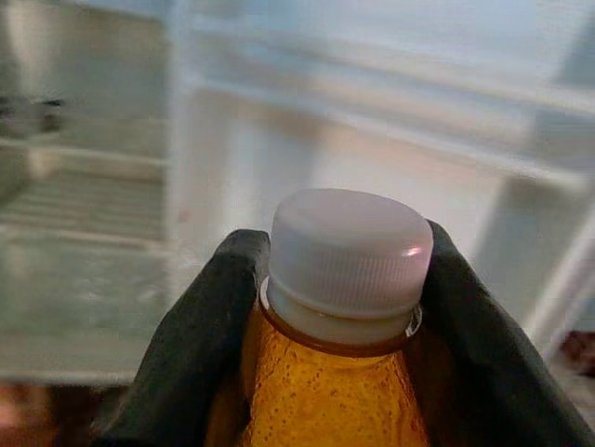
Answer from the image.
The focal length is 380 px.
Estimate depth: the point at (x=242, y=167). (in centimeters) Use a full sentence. Judging by eye, the point at (x=242, y=167) is 38.3 cm from the camera.
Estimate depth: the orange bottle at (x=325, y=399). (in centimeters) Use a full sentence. Judging by eye, the orange bottle at (x=325, y=399) is 6.5 cm from the camera.
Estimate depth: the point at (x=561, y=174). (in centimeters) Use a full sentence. Judging by eye, the point at (x=561, y=174) is 27.2 cm from the camera.
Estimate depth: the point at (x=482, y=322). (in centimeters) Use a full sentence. Judging by eye, the point at (x=482, y=322) is 6.2 cm from the camera.
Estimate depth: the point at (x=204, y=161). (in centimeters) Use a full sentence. Judging by eye, the point at (x=204, y=161) is 33.8 cm from the camera.
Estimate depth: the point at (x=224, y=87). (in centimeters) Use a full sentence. Judging by eye, the point at (x=224, y=87) is 30.9 cm from the camera.
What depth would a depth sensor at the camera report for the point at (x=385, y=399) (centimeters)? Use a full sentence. The distance from the camera to the point at (x=385, y=399) is 6.6 cm.
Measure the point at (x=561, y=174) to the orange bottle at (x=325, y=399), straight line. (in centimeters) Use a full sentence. A straight line from the point at (x=561, y=174) to the orange bottle at (x=325, y=399) would be 28.5 cm long.
